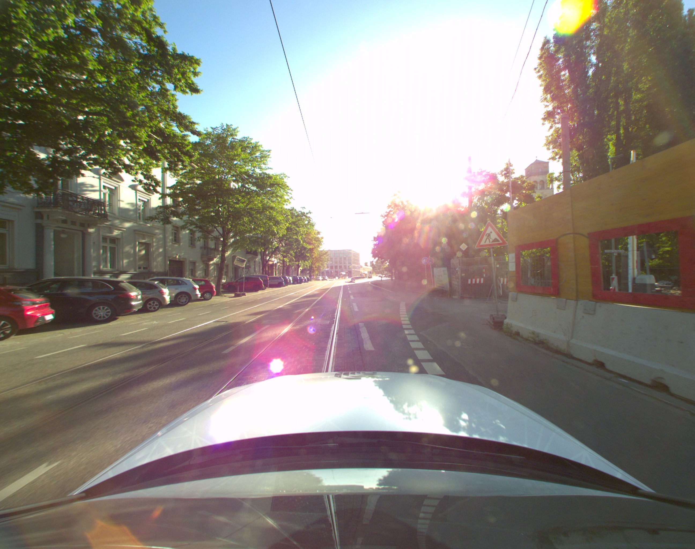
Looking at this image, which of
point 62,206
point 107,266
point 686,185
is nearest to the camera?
point 686,185

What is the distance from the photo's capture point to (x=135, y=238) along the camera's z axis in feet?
62.9

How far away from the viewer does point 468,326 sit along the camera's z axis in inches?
285

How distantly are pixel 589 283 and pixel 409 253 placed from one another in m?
27.9

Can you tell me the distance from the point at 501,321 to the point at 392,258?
4519cm

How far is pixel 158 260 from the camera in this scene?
21568 millimetres

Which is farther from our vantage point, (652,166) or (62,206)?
(62,206)

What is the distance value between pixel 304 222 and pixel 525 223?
3302 centimetres

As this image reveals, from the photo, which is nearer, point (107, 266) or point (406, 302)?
point (406, 302)

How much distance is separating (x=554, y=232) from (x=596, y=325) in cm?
184

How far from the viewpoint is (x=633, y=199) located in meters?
3.68

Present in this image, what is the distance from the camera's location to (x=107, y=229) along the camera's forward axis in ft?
55.4

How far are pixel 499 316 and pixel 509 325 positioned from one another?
619 mm

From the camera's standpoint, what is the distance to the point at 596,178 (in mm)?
4210

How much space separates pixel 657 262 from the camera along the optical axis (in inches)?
902

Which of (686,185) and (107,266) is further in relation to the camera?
(107,266)

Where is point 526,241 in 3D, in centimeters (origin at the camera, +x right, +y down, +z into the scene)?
(403, -72, 602)

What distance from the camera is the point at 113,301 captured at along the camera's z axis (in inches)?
389

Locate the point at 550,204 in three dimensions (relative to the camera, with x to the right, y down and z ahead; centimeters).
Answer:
(395, -135, 518)

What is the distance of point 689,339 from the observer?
3099 millimetres

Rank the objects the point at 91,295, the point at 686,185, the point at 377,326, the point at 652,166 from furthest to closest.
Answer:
the point at 91,295
the point at 377,326
the point at 652,166
the point at 686,185

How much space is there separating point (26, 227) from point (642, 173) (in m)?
21.8

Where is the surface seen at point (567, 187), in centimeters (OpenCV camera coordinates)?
(401, -158, 485)
